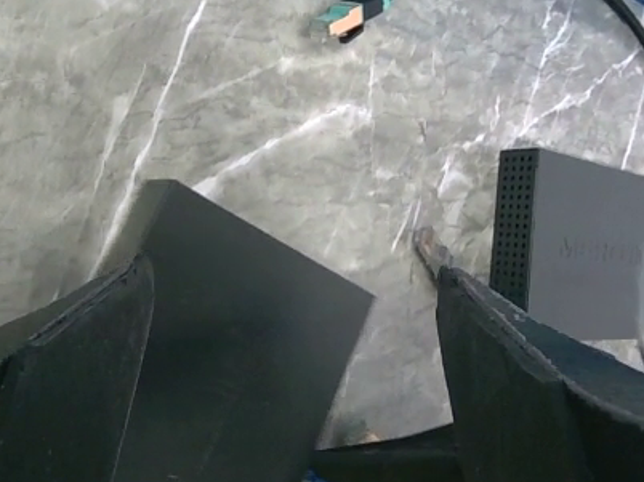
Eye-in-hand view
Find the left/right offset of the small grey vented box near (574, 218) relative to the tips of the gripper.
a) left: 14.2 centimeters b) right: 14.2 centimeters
b
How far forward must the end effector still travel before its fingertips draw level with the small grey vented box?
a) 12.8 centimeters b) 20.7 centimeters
a
